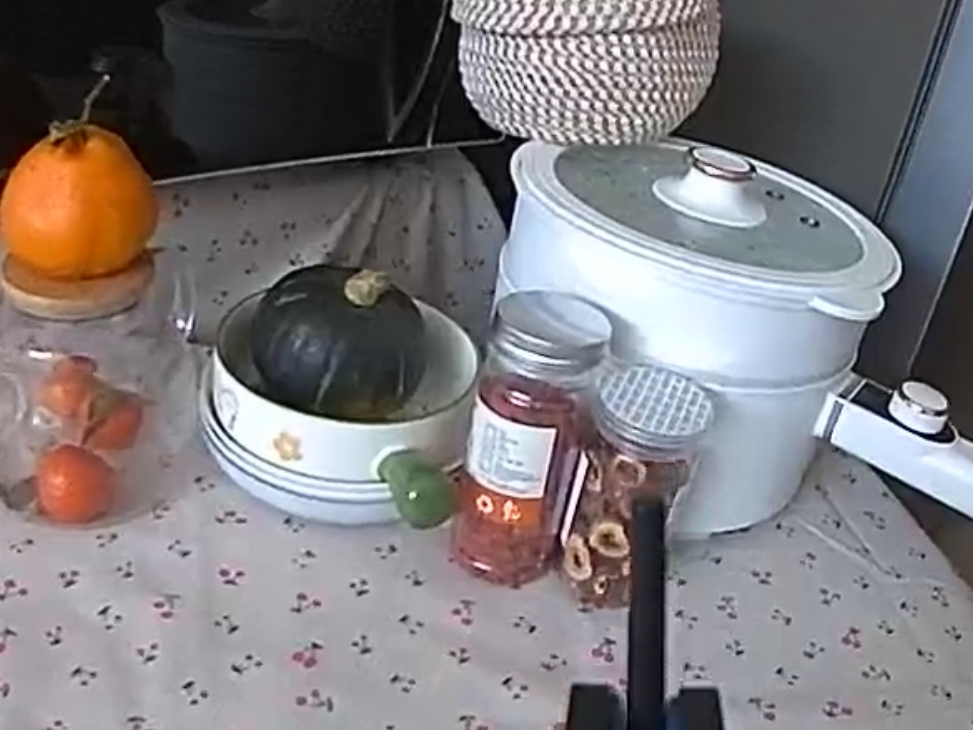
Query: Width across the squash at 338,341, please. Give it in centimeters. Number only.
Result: 9.8
